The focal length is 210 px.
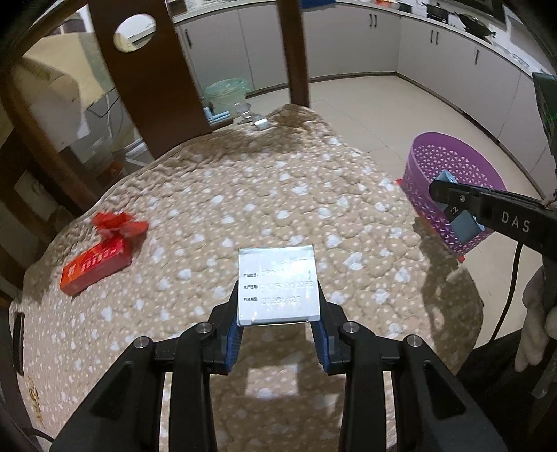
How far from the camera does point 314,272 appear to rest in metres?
0.087

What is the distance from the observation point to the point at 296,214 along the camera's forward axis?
21.0 cm

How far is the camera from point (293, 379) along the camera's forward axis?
0.130m

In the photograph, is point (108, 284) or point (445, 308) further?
point (108, 284)

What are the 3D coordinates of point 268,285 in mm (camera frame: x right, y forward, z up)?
(-4, 85, -22)

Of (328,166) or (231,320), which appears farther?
(328,166)

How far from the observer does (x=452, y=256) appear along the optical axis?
155mm

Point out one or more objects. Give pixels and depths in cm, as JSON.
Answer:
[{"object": "purple basket", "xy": [449, 167], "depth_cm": 32.3}, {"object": "small silver-white box", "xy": [277, 285], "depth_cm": 8.5}, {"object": "spotted beige blanket", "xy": [244, 195], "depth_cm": 23.5}, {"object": "red carton", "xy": [96, 266], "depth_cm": 18.2}, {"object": "torn red wrapper", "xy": [117, 223], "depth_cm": 18.7}]

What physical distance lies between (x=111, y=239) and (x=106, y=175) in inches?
42.85

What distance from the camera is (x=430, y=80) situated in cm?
118.1

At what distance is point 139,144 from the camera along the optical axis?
603mm

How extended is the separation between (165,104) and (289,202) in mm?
198

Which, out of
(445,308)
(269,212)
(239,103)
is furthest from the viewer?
(239,103)

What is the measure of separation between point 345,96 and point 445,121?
2.513 ft

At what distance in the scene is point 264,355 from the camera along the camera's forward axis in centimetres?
14.3

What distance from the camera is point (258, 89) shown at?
50.86 inches

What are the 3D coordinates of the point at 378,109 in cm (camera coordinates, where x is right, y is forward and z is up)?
(64.4, 109.3, 78.0)

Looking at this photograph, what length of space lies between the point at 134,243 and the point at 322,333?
0.245 m
